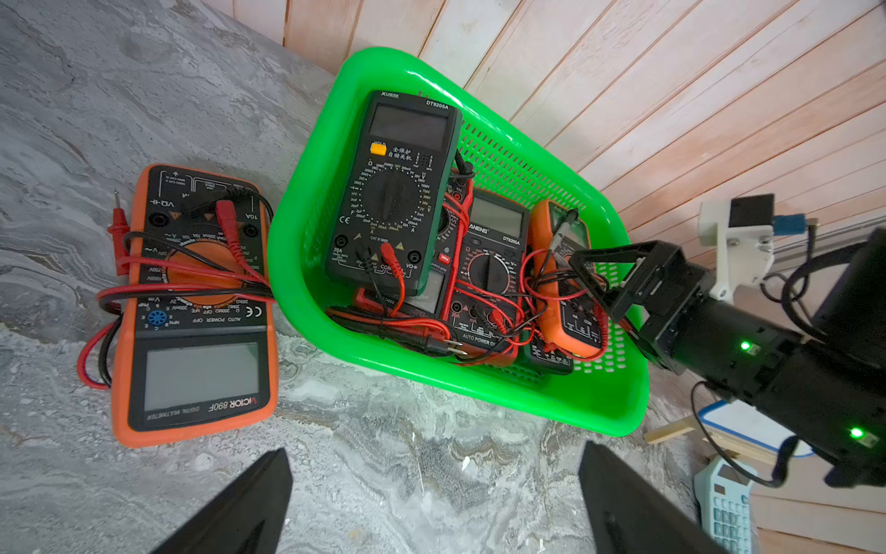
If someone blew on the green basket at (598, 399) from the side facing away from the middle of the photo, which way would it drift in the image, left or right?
left
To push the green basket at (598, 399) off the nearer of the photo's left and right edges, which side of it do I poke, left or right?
left
